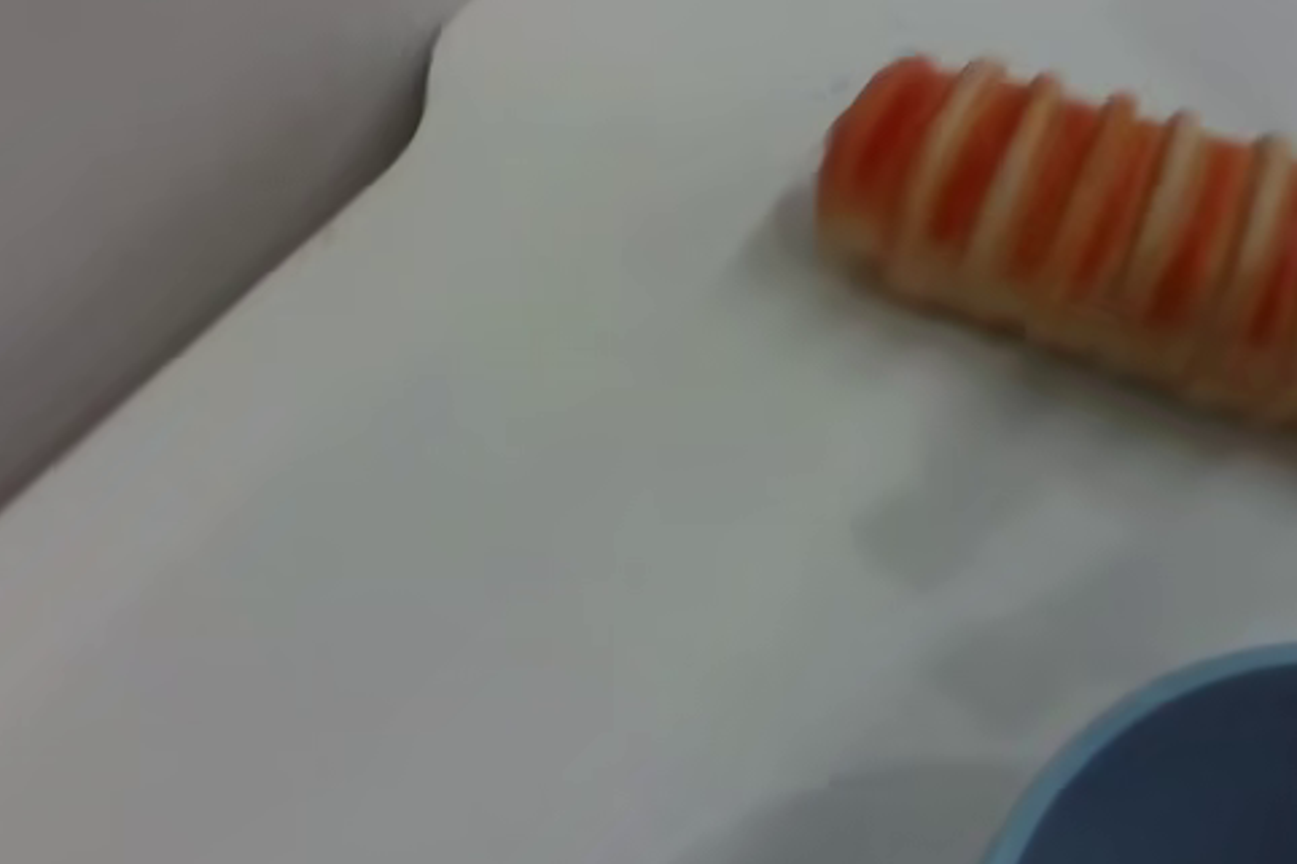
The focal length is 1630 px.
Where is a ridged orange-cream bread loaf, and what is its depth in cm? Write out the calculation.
Pixel: (1104, 238)
Endpoints: (1066, 353), (1136, 104)
Apparent size = sqrt((1136 - 1066)**2 + (353 - 104)**2) = 259 px
True size ~ 5.6 cm
Distance from the camera = focal length * true size / apparent size = 1630 * 5.6 / 259 = 35.2 cm
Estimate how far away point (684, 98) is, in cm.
42.0
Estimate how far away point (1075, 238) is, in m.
0.33
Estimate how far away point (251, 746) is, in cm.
30.4
